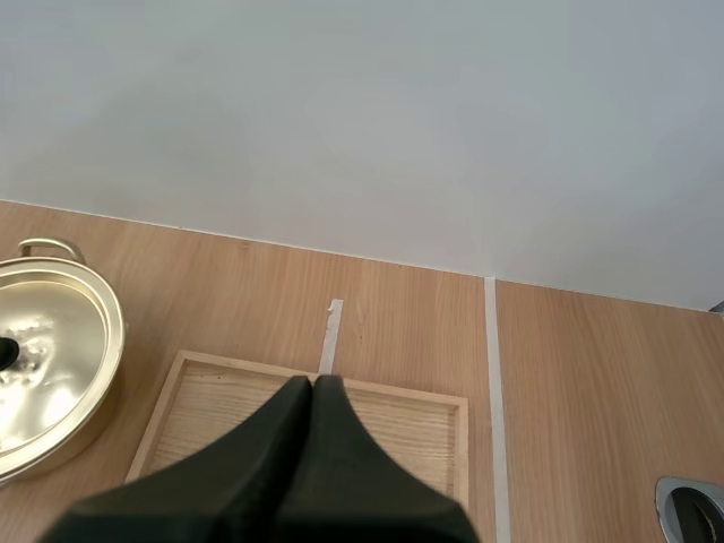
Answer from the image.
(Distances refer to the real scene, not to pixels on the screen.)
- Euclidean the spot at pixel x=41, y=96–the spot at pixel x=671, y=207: 55 cm
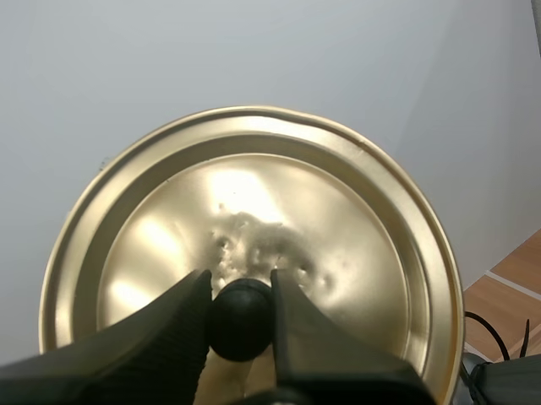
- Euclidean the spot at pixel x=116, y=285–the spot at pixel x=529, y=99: 77 cm
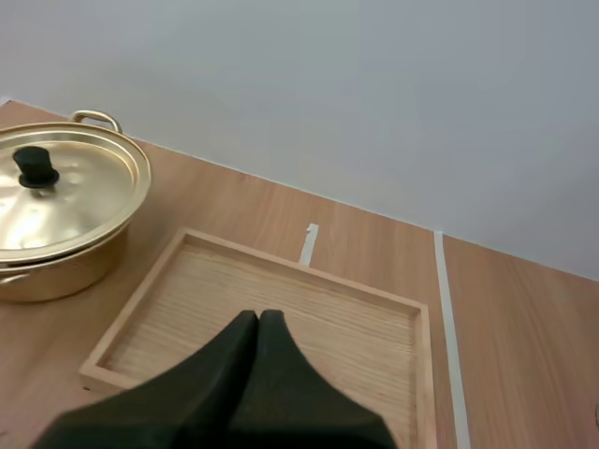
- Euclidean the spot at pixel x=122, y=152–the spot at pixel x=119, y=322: 16 cm
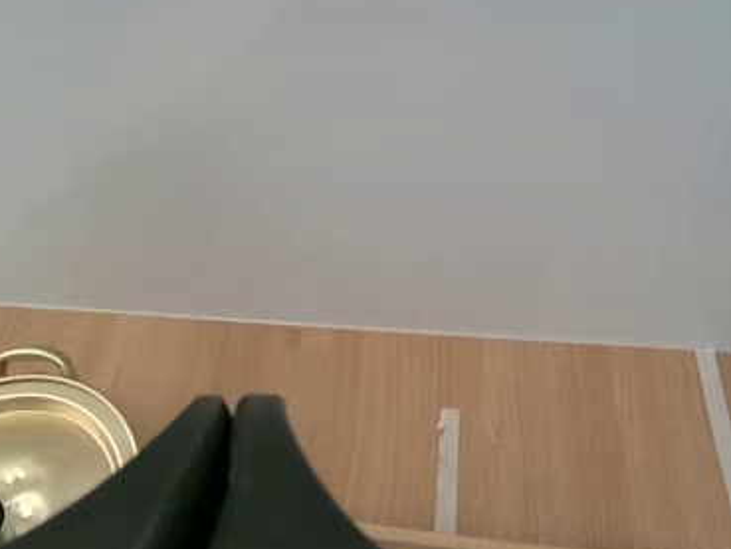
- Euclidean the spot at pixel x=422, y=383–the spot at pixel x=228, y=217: 17 cm
